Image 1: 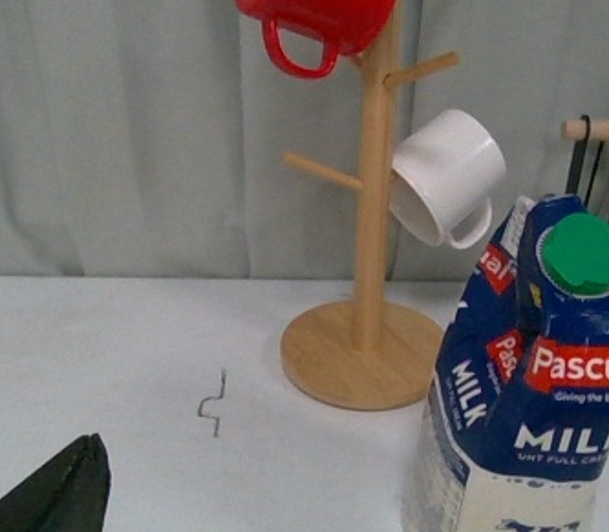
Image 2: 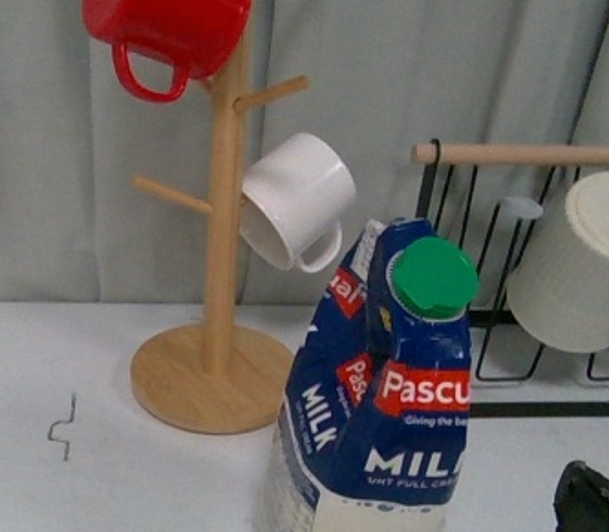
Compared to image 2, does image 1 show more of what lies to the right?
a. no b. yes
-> a
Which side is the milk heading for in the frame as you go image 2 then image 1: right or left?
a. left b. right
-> b
